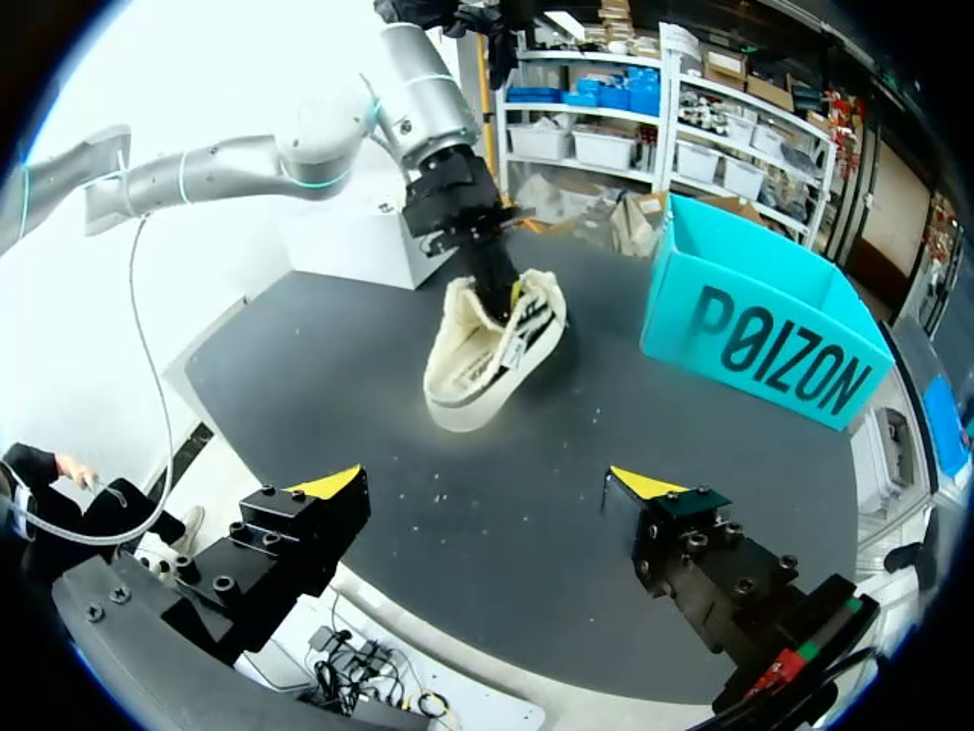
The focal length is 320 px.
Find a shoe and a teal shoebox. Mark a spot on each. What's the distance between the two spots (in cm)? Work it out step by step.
Shoe: at (464, 357), depth: about 36.2 cm
Teal shoebox: at (749, 311), depth: about 27.1 cm
Offset in the image plane: about 32.7 cm
Depth offset = 36.2 - 27.1 = 9.1 cm
Distance = sqrt(offset in the image plane^2 + depth offset^2) = sqrt(32.7^2 + 9.1^2) = 33.9 cm
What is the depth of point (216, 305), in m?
0.871
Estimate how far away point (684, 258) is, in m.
0.285
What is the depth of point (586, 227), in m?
1.706
